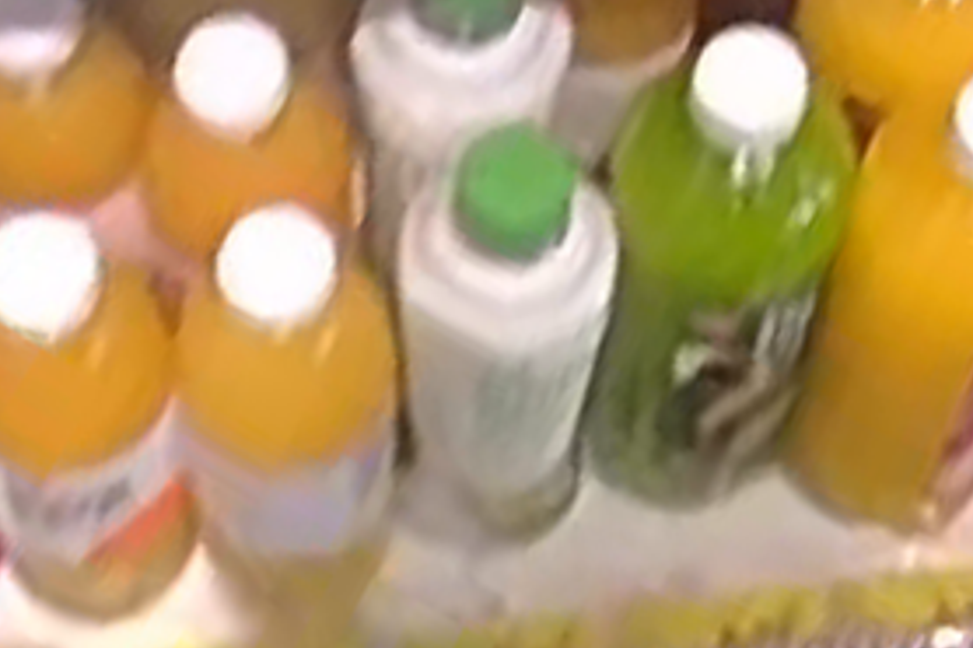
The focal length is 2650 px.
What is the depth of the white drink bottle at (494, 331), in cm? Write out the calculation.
Edge pixels: (543, 128), (469, 521)
Actual span ≈ 14.7 cm
Span in pixels = √((543 - 469)² + (521 - 128)²) = 400 px
Distance from the camera = focal length · actual span / span in pixels = 2650 · 14.7 / 400 = 97.4 cm
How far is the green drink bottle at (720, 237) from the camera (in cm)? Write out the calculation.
Edge pixels: (759, 23), (663, 507)
Actual span ≈ 18.9 cm
Span in pixels = √((759 - 663)² + (507 - 23)²) = 493 px
Distance from the camera = focal length · actual span / span in pixels = 2650 · 18.9 / 493 = 101.6 cm
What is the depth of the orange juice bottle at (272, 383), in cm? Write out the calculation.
Edge pixels: (286, 201), (286, 611)
Actual span ≈ 15.2 cm
Span in pixels = 611 - 201 = 410 px
Distance from the camera = focal length · actual span / span in pixels = 2650 · 15.2 / 410 = 98.2 cm
